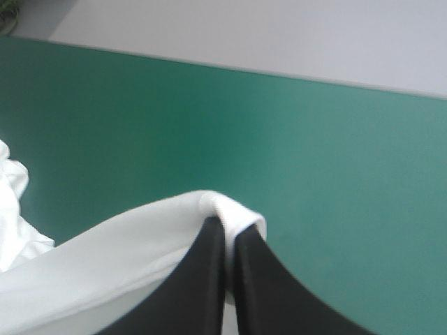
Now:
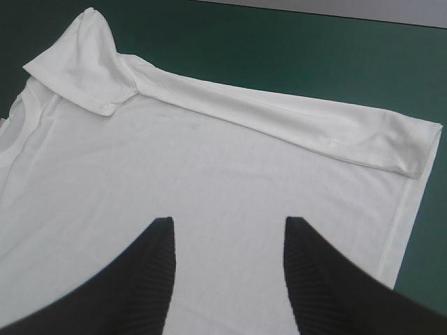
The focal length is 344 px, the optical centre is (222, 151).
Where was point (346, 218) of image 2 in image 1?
hidden
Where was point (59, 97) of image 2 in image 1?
out of view
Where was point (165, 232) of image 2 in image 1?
on the gripper
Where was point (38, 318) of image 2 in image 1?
on the gripper
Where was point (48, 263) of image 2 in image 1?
out of view
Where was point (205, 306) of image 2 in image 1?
out of view
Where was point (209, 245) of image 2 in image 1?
hidden
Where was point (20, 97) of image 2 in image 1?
out of view
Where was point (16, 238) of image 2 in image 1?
out of view
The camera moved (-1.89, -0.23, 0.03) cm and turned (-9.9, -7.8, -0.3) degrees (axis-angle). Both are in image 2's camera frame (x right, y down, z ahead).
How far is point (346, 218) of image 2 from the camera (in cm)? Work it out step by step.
Same point in image 1: hidden, so can't triangulate
Estimated depth ~ 39.1 cm
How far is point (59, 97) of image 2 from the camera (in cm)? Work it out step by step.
Same point in image 1: out of view, so can't triangulate
Estimated depth ~ 58.4 cm
